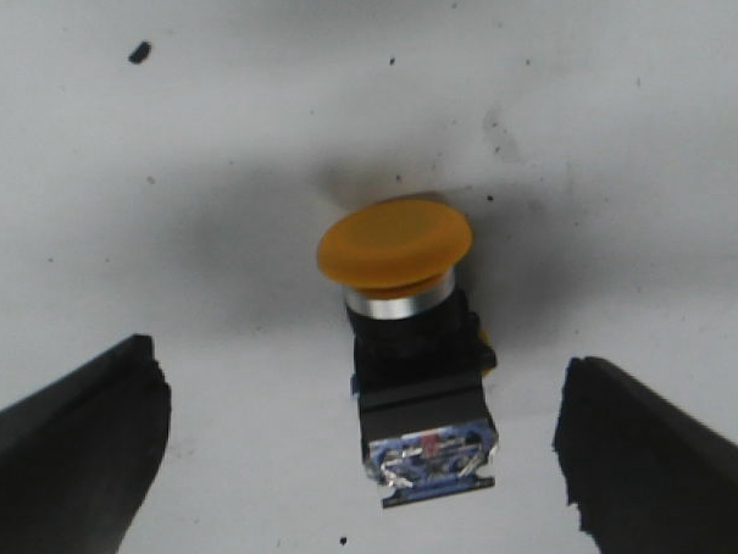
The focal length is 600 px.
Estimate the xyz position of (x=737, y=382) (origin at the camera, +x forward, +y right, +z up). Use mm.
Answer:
(193, 118, -34)

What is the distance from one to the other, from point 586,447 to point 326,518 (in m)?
0.125

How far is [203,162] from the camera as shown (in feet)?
0.507

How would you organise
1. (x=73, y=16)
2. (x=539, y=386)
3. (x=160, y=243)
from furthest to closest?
(x=539, y=386) > (x=160, y=243) > (x=73, y=16)

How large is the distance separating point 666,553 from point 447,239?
0.252 ft

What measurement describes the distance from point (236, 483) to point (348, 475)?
0.117 ft

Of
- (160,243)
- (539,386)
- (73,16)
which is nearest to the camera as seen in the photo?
(73,16)

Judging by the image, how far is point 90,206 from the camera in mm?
157

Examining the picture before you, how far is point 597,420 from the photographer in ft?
0.319

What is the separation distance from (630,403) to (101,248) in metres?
0.134

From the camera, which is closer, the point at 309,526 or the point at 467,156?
the point at 467,156

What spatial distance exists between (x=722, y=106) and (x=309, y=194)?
4.43 inches

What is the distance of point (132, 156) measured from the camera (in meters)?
0.153

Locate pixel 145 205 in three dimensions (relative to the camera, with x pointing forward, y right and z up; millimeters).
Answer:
(158, -58, 19)

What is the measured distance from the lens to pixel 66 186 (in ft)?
0.507

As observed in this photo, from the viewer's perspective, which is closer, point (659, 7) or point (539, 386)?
point (659, 7)

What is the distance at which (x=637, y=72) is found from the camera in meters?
0.153

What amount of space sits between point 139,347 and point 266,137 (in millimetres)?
72

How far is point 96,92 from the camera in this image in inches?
5.76

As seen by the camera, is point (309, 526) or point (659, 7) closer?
point (659, 7)

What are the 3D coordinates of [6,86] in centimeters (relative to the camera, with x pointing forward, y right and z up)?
(14.5, -8.7, 4.6)

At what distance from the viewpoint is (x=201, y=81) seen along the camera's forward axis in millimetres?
147

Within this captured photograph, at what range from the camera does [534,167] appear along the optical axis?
0.161 meters
